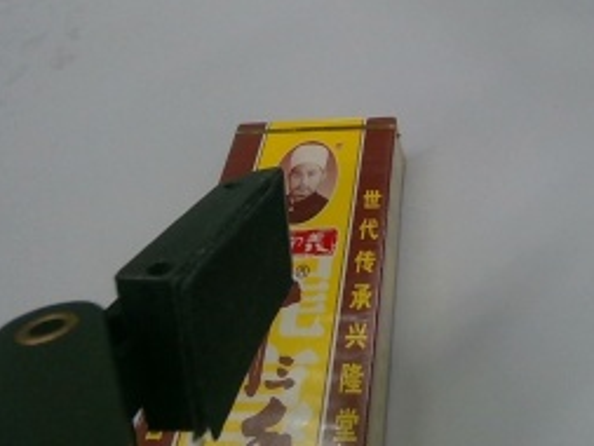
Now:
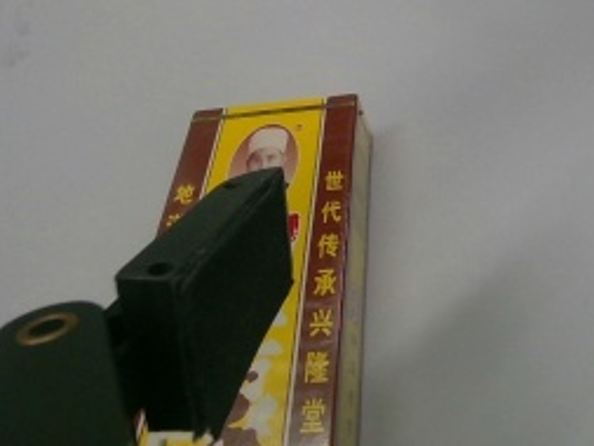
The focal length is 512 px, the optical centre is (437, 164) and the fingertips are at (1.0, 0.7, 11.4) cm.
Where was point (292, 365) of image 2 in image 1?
[327, 374]
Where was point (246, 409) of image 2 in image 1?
[282, 415]
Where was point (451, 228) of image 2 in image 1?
[479, 250]
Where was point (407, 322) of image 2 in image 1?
[432, 335]
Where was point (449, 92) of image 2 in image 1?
[480, 119]
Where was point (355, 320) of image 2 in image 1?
[385, 334]
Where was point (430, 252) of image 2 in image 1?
[458, 272]
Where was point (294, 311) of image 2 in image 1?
[331, 322]
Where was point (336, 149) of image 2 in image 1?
[375, 168]
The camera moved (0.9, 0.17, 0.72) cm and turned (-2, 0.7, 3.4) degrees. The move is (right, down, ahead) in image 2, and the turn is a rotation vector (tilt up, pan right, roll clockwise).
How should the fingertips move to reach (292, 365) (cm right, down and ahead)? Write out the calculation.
Match in image 1: (327, 374)
Lens distortion: small
With the camera's turn undone = (327, 374) rotated by (2, -0.7, -3.4) degrees = (334, 360)
Shift in x = 334 - 292 = 42 px
Pixels from centre = 334 - 437 = -103 px
Depth = (focal length * move right - pixels from centre * move ahead) / shift = (512 * 0.9 - (-103) * 0.72) / 42 = (460.8 - (-74.16)) / 42 = 534.96 / 42 = 12.7 cm
Right of the camera = (x - centre x) * depth / focal length = (292 - 437) * 12.7 / 512 = -3.6 cm
Down from the camera = (y - centre y) * depth / focal length = (365 - 164) * 12.7 / 512 = 5.0 cm
From the fingertips = (right, down, depth) - fingertips = (-3.6, 5.0, 12.7) - (1.0, 0.7, 11.4) = (-4.6, 4.3, 1.3) cm
Would closing now pinch that exact spot? no
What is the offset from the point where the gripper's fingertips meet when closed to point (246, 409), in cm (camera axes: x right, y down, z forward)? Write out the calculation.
Match in image 1: (282, 415)
Lens distortion: small
With the camera's turn undone = (282, 415) rotated by (2, -0.7, -3.4) degrees = (292, 403)
Shift in x = 292 - 246 = 46 px
Pixels from centre = 292 - 437 = -145 px
Depth = (focal length * move right - pixels from centre * move ahead) / shift = (512 * 0.9 - (-145) * 0.72) / 46 = (460.8 - (-104.4)) / 46 = 565.2 / 46 = 12.3 cm
Right of the camera = (x - centre x) * depth / focal length = (246 - 437) * 12.3 / 512 = -4.6 cm
Down from the camera = (y - centre y) * depth / focal length = (409 - 164) * 12.3 / 512 = 5.9 cm
From the fingertips = (right, down, depth) - fingertips = (-4.6, 5.9, 12.3) - (1.0, 0.7, 11.4) = (-5.6, 5.2, 0.9) cm
Would closing now pinch that exact spot? no
